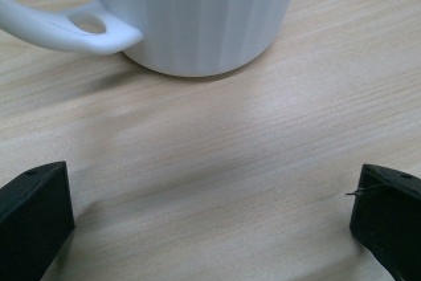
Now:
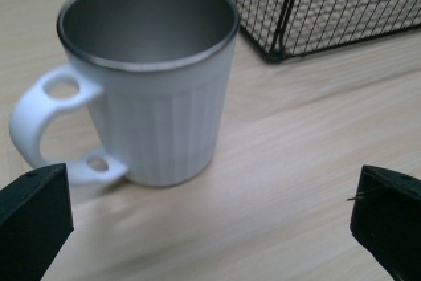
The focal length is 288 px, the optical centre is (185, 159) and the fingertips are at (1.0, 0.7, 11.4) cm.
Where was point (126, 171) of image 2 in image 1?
[138, 39]
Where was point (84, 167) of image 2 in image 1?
[62, 22]
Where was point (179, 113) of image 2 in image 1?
out of view
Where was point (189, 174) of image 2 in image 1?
[241, 61]
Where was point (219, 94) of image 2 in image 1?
out of view
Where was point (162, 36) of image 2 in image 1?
out of view
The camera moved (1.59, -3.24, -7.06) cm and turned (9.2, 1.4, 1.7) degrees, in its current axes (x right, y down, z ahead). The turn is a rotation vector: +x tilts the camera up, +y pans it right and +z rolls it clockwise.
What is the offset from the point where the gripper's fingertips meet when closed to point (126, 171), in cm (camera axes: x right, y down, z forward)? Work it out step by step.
Match in image 1: (138, 39)
Lens distortion: small
Corrected for the turn = (138, 39) rotated by (-9.2, -1.4, -1.7) degrees = (131, 91)
Disparity in y = 91 - 171 = -80 px
Pixels from centre = 91 - 159 = -68 px
Depth = (focal length * move down - pixels from centre * move ahead) / disparity = (288 * (-3.24) - (-68) * (-7.06)) / (-80) = (-933.12 - 480.08) / (-80) = -1413.2 / (-80) = 17.7 cm
Right of the camera = (x - centre x) * depth / focal length = (126 - 185) * 17.7 / 288 = -3.6 cm
Down from the camera = (y - centre y) * depth / focal length = (171 - 159) * 17.7 / 288 = 0.7 cm
Offset = (right, down, depth) - fingertips = (-3.6, 0.7, 17.7) - (1.0, 0.7, 11.4) = (-4.6, 0.0, 6.3) cm
Would closing now pinch that exact spot? no
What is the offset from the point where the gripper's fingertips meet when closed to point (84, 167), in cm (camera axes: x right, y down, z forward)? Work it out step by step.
Match in image 1: (62, 22)
Lens distortion: small
Corrected for the turn = (62, 22) rotated by (-9.2, -1.4, -1.7) degrees = (58, 78)
Disparity in y = 78 - 167 = -89 px
Pixels from centre = 78 - 159 = -81 px
Depth = (focal length * move down - pixels from centre * move ahead) / disparity = (288 * (-3.24) - (-81) * (-7.06)) / (-89) = (-933.12 - 571.86) / (-89) = -1504.98 / (-89) = 16.9 cm
Right of the camera = (x - centre x) * depth / focal length = (84 - 185) * 16.9 / 288 = -5.9 cm
Down from the camera = (y - centre y) * depth / focal length = (167 - 159) * 16.9 / 288 = 0.5 cm
Offset = (right, down, depth) - fingertips = (-5.9, 0.5, 16.9) - (1.0, 0.7, 11.4) = (-6.9, -0.2, 5.5) cm
Would closing now pinch that exact spot? no
